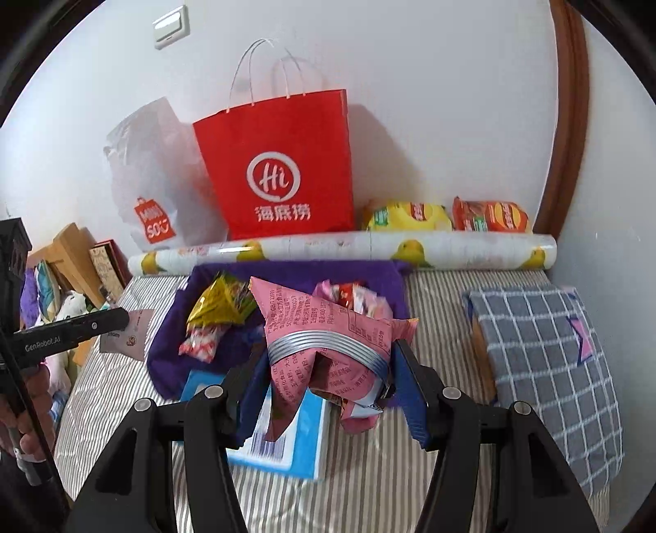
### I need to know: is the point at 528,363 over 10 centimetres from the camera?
yep

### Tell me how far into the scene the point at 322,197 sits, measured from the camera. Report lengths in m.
The point at 322,197 sits about 0.373 metres away.

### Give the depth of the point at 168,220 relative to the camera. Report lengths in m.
Its depth is about 0.385 metres.

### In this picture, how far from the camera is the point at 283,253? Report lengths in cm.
38.5 centimetres.

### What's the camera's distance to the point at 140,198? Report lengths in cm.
Close to 34.8 centimetres.

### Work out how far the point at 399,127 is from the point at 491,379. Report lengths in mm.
Roughly 428 millimetres in a straight line.

